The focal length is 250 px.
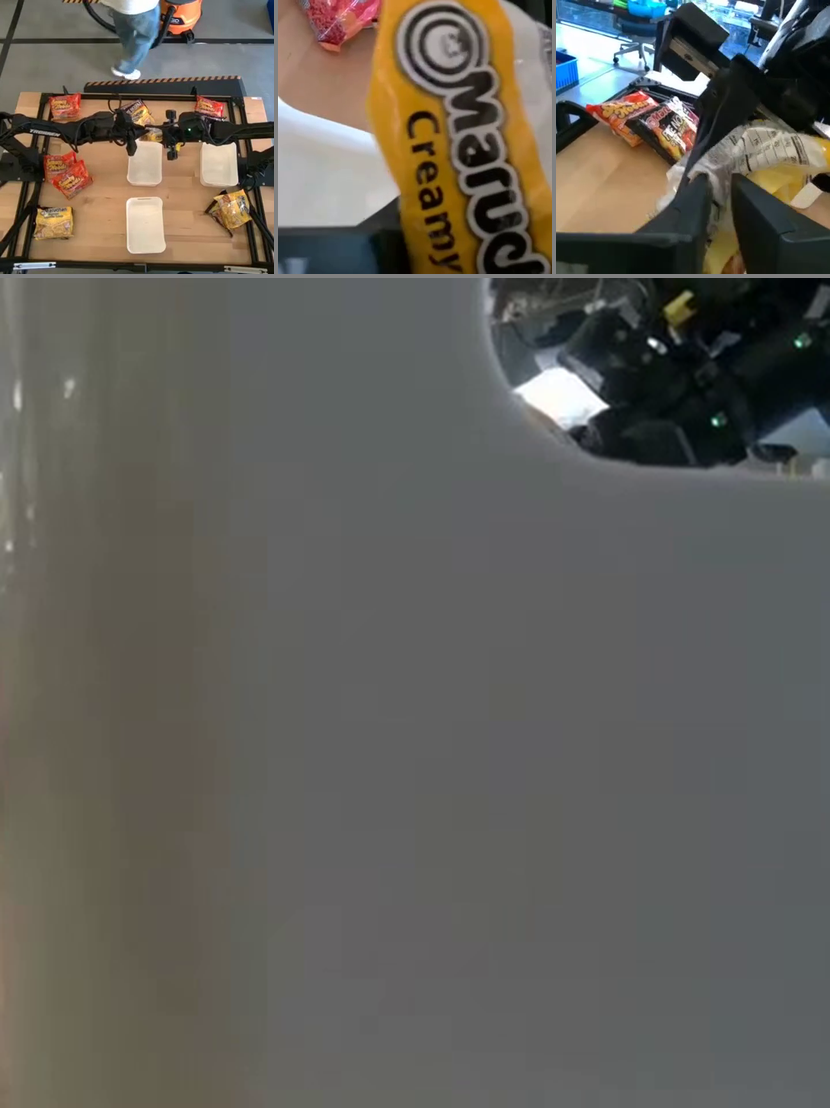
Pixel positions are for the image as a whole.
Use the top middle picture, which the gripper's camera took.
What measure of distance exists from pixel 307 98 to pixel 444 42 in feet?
0.958

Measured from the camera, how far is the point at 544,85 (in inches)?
1.99

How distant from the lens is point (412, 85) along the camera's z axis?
0.164 feet

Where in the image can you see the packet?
(458, 152)

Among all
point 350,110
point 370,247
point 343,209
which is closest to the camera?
point 370,247

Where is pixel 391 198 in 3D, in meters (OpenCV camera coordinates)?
(-0.024, 0.067, 0.272)

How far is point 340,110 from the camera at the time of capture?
1.032 feet

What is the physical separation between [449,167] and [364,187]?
232 mm

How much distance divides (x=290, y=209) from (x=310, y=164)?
0.047 metres

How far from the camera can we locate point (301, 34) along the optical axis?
36.4cm

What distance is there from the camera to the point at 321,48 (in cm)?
36.0

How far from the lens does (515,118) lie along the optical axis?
4.9cm

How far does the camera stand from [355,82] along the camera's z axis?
34.6 centimetres

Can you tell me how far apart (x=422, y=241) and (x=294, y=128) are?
0.235 m

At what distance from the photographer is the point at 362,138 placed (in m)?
0.264

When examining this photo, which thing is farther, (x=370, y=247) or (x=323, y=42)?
(x=323, y=42)

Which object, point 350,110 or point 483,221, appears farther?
point 350,110

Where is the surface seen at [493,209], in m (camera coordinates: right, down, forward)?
(0.016, 0.015, 0.049)
